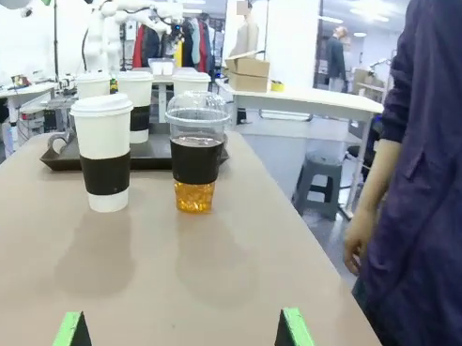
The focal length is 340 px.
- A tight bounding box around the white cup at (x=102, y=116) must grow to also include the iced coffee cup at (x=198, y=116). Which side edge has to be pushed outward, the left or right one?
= right
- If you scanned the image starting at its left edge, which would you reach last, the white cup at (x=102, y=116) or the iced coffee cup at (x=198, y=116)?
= the iced coffee cup
